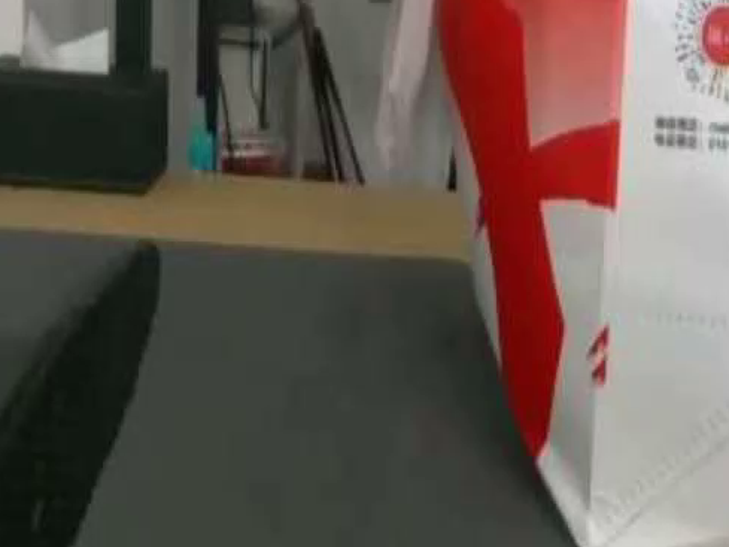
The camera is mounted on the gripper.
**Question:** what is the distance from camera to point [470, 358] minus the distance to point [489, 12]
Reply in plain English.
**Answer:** Point [470, 358] is farther from the camera than point [489, 12] by 16.5cm.

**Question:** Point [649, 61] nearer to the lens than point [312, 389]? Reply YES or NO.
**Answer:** YES

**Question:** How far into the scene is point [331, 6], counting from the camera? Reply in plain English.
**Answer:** The z-distance from the camera to point [331, 6] is 283.1cm.

